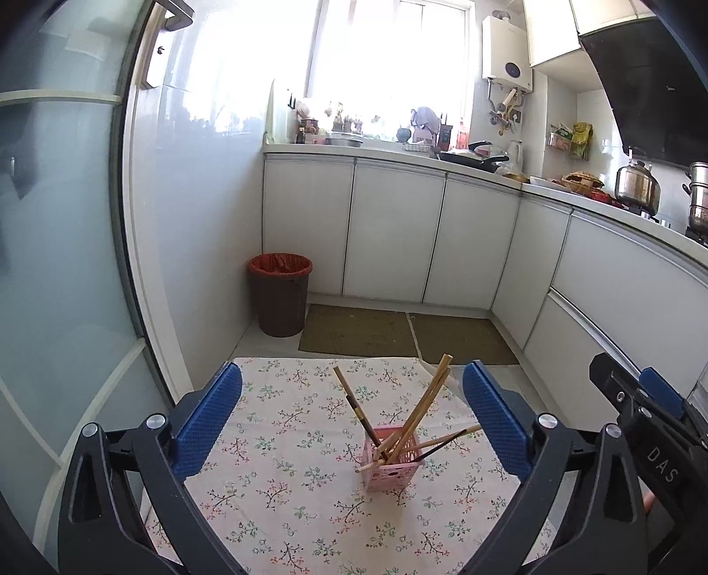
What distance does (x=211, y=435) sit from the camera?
0.078 meters

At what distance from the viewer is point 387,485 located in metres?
0.339

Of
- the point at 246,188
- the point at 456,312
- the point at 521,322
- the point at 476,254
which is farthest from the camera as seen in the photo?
the point at 456,312

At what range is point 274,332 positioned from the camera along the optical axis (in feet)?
3.665

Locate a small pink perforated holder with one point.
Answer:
(390,459)

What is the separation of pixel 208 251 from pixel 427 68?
5.789 feet

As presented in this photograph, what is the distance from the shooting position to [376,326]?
4.156ft

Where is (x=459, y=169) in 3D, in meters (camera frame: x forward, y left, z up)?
(1.044, -0.461, 0.523)

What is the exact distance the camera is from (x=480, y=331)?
129.6 cm

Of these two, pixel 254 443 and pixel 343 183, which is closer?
pixel 254 443

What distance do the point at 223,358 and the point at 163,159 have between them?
0.713m

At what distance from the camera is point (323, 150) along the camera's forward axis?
40.42 inches

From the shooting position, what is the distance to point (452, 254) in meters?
1.227

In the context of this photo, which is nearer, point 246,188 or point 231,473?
point 231,473

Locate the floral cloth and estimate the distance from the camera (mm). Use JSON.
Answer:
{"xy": [282, 442], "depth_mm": 418}

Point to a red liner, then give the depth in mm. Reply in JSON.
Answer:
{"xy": [281, 262], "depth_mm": 1184}

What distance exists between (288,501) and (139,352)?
327 mm

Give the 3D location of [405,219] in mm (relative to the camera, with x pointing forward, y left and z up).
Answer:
(1162, -225, 309)

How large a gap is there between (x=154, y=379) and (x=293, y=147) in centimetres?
100.1

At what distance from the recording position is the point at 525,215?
105.2 cm
